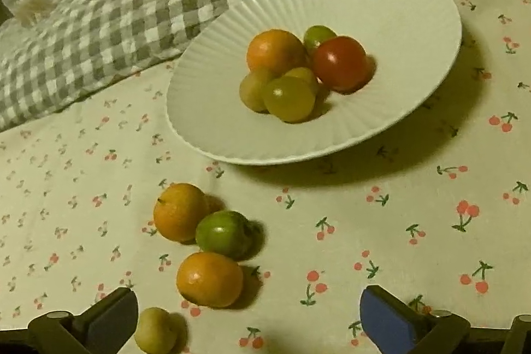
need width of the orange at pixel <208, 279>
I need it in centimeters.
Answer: About 3.5 centimeters, judging by the image.
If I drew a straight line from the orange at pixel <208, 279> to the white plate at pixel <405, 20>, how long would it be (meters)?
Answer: 0.213 meters or so.
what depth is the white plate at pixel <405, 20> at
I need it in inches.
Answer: The white plate at pixel <405, 20> sits about 9.9 inches away.
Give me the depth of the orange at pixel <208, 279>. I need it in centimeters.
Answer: The orange at pixel <208, 279> sits about 20.1 centimeters away.
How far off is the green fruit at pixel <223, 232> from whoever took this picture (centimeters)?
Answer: Close to 22.0 centimeters.
